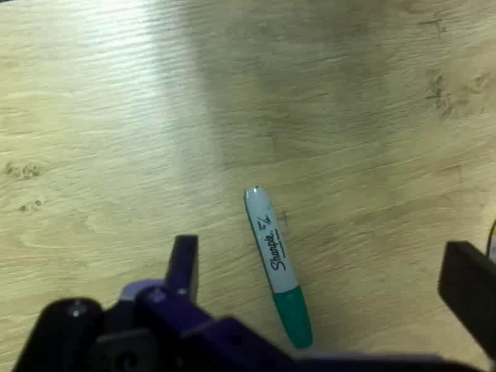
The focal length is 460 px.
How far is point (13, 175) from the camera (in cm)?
33.2
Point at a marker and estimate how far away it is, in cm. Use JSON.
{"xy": [286, 292], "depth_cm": 36.1}
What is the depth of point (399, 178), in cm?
37.2
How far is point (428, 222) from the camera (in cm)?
38.0
